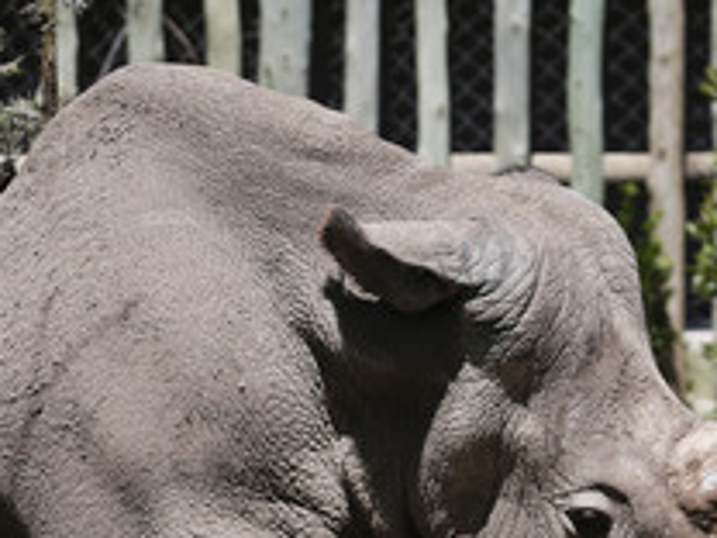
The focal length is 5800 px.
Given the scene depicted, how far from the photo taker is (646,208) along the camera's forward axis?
25.5 m

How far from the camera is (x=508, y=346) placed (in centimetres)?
1170

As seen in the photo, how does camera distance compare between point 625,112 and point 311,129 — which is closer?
point 311,129

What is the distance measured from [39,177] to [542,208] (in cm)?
115

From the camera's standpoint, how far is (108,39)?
1156 inches

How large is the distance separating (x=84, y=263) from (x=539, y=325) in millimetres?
1041

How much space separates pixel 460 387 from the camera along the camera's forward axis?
1177 cm

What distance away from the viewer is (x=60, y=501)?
11.9 meters

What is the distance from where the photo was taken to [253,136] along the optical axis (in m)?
12.4

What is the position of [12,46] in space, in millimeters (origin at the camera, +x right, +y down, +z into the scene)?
(-1664, -1068, 27866)

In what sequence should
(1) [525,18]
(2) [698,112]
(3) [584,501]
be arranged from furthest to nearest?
(2) [698,112] > (1) [525,18] > (3) [584,501]

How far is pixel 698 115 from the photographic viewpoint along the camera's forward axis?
105 feet

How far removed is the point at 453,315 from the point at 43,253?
3.46 ft

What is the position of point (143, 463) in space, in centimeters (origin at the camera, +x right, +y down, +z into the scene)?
(-43, 39, 1170)

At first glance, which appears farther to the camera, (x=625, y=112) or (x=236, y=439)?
(x=625, y=112)

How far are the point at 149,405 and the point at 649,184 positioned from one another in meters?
13.7

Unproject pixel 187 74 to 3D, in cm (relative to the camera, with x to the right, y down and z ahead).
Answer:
(-37, -43, 1272)

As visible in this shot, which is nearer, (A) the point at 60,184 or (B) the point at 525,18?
(A) the point at 60,184

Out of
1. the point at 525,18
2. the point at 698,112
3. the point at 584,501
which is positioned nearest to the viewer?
the point at 584,501

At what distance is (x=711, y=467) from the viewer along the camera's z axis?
1151 centimetres

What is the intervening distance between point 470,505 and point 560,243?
0.61m

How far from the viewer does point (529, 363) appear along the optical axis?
11737mm

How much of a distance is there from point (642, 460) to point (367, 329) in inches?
24.9
